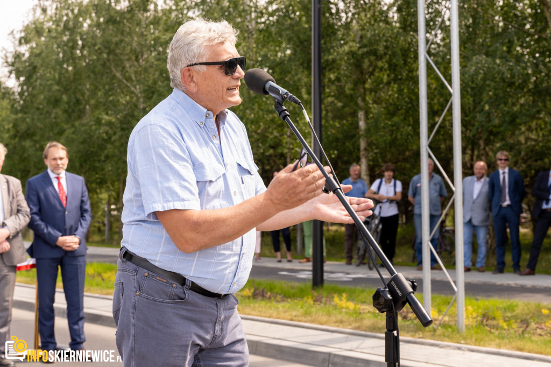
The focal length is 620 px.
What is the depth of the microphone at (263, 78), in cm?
274.6
